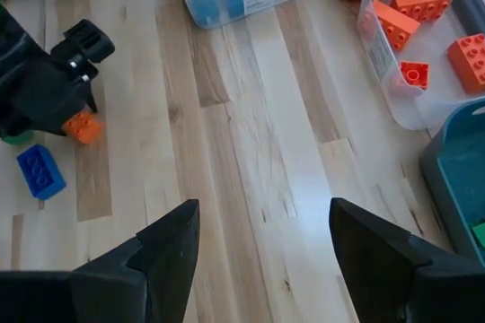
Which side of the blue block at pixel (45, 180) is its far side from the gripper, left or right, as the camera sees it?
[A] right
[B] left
B

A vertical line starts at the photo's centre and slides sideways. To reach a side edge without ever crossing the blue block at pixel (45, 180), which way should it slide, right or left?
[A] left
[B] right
B

